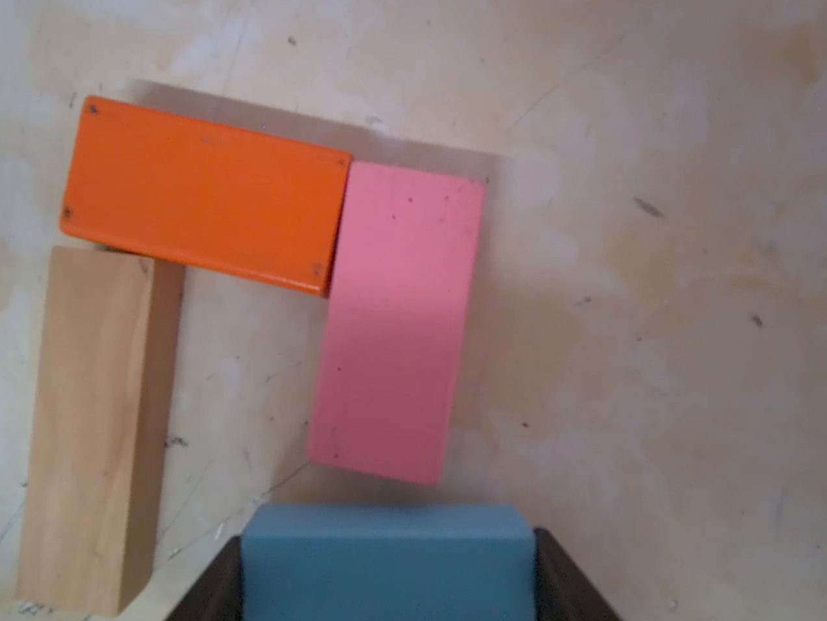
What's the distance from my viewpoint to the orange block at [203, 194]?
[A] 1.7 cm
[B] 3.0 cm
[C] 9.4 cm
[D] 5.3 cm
C
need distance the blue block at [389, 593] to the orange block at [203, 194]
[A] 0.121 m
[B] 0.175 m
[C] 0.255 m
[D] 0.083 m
D
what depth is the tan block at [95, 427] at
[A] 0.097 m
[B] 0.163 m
A
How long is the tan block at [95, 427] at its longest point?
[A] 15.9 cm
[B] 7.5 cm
B
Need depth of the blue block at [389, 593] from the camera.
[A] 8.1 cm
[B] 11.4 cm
A
